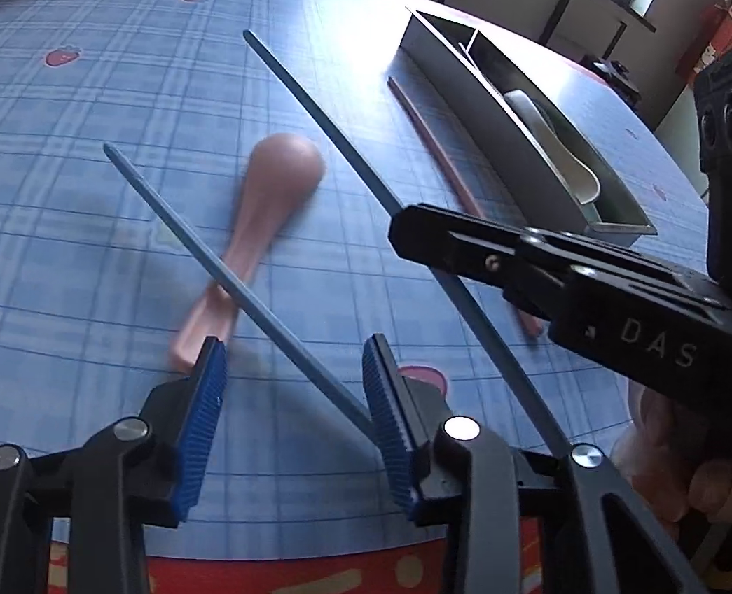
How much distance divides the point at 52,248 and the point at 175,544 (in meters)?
0.12

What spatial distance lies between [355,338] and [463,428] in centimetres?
9.1

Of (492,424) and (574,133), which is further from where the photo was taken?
(574,133)

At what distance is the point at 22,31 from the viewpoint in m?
0.20

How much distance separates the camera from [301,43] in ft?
0.99

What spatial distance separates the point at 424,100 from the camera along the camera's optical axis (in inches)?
12.25

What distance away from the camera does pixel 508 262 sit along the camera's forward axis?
0.403 ft

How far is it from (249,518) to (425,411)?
71 mm

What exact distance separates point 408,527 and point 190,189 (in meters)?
0.17

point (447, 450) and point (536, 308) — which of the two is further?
point (536, 308)

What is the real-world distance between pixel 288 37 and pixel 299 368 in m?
0.28

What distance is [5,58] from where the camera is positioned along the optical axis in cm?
17.7

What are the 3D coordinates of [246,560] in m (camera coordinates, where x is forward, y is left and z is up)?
(0.111, 0.032, -0.082)

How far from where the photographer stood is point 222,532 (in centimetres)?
11.3

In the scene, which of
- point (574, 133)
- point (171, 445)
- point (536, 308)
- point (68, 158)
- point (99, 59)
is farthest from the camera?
point (574, 133)

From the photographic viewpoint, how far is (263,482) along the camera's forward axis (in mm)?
127

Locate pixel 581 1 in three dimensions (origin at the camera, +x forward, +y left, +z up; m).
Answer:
(1.190, -0.870, 1.048)

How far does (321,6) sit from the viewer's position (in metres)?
0.37

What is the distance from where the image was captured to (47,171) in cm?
15.2

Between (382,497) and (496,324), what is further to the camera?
(496,324)

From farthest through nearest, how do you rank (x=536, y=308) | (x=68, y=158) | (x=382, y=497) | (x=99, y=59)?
1. (x=99, y=59)
2. (x=68, y=158)
3. (x=382, y=497)
4. (x=536, y=308)

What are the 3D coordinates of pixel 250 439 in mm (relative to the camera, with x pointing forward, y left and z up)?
(133, 36, -47)

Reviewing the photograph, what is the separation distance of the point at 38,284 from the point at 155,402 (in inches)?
3.55
